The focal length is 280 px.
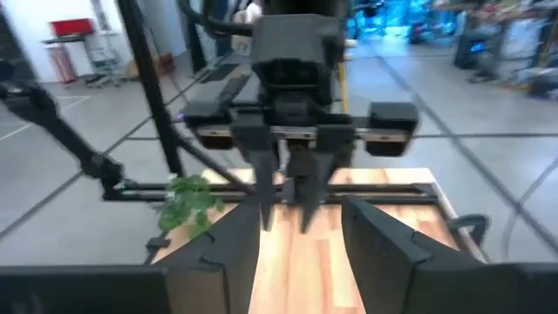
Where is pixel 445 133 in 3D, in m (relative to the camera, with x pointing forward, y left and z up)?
(2.798, -1.689, 0.250)

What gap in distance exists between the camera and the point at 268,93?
216 millimetres

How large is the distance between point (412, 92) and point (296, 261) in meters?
3.781

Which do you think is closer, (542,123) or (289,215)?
(289,215)

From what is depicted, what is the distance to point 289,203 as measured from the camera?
0.823 metres

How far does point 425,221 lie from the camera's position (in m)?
0.726

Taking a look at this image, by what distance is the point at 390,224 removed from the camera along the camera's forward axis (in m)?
0.078

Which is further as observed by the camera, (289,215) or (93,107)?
(93,107)

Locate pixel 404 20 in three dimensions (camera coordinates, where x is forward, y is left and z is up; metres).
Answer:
(5.665, -2.597, 2.795)

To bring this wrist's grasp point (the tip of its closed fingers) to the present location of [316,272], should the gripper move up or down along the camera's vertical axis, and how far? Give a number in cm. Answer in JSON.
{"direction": "down", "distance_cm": 23.2}

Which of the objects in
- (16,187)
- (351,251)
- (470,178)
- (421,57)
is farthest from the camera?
(421,57)

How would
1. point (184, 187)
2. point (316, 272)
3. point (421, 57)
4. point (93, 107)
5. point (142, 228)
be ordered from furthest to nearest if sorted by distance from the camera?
point (421, 57) > point (93, 107) > point (142, 228) > point (184, 187) > point (316, 272)

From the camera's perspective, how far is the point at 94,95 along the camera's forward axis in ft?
15.744

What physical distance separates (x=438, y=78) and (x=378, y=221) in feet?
16.101

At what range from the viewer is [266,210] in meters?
0.208

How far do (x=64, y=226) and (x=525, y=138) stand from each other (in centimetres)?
396.3

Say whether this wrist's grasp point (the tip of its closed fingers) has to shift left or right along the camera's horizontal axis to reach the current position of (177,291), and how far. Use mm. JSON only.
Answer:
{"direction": "left", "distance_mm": 24}

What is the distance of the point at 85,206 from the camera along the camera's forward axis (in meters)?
2.240

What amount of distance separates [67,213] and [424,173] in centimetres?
248.9

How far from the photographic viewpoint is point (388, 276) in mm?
71

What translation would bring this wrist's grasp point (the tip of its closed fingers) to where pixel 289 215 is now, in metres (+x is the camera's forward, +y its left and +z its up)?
(0.675, -0.024, -0.139)

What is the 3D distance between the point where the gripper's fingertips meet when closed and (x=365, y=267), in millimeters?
33

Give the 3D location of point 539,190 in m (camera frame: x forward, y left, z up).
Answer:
(2.006, -1.883, -0.226)

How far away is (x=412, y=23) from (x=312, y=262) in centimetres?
634.0

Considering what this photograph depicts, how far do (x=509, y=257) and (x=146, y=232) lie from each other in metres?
2.220

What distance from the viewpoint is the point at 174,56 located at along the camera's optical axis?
18.424ft

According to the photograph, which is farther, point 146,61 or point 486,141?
point 486,141
